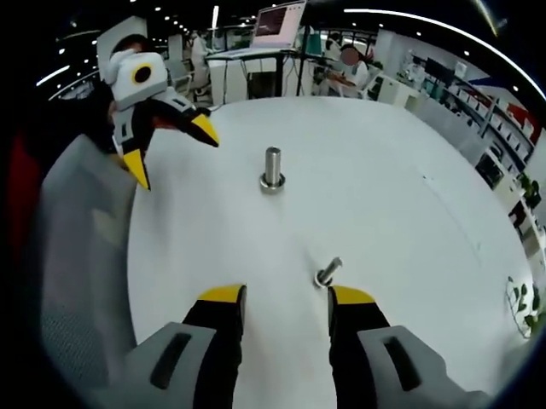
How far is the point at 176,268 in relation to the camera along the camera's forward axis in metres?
0.18

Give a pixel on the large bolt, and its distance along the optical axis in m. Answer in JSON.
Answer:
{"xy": [273, 169], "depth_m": 0.232}

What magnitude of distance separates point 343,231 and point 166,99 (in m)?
0.30

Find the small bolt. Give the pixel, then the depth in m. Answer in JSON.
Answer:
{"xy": [327, 272], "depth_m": 0.157}

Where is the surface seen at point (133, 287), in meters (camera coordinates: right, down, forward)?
(-0.184, 0.100, 0.157)

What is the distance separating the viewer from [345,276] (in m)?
0.19

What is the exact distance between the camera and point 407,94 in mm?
2203

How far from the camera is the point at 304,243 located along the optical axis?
215 mm

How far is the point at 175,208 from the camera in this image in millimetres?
237

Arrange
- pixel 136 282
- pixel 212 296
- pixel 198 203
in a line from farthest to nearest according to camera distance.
pixel 198 203 → pixel 136 282 → pixel 212 296

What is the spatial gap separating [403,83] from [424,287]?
14.030ft

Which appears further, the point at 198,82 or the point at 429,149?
the point at 198,82

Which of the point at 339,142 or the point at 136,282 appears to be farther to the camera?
the point at 339,142

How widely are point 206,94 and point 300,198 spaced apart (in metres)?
3.10

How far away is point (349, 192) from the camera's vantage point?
0.27 m

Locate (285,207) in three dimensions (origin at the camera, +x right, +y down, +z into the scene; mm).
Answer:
(8, -2, 247)

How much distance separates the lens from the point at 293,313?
0.16 meters

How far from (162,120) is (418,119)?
1070mm

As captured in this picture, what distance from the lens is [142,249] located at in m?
0.19
